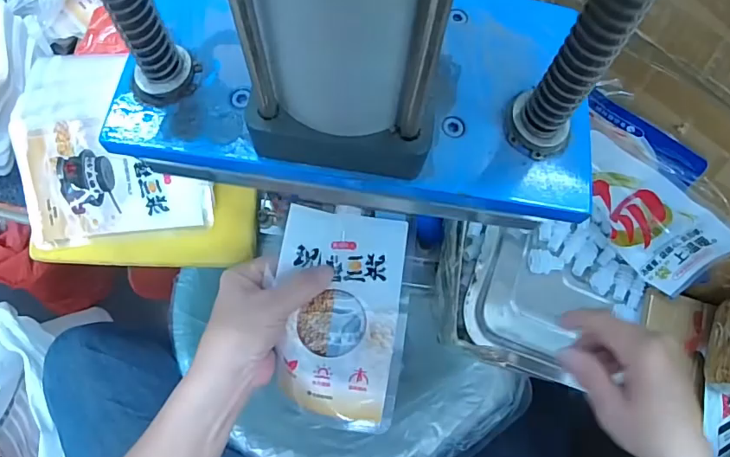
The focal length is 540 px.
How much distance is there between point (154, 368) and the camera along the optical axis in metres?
0.51

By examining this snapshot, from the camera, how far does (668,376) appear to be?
279 mm

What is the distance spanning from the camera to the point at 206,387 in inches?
12.86

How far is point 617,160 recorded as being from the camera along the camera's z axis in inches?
13.55

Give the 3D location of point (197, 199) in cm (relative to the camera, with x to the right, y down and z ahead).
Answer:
(-13.7, -2.3, 42.1)

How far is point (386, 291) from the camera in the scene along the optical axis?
388 millimetres

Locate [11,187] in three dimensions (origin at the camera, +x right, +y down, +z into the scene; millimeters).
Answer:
(-357, -37, 454)

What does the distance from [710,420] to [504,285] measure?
23.7 centimetres

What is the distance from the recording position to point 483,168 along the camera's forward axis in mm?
234

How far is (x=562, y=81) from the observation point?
0.637 ft

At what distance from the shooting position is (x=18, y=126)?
1.214ft

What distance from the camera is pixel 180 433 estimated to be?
1.039ft

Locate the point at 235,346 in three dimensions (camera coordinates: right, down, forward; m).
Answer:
(-0.084, 0.079, 0.339)

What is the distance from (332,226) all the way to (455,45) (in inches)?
7.31
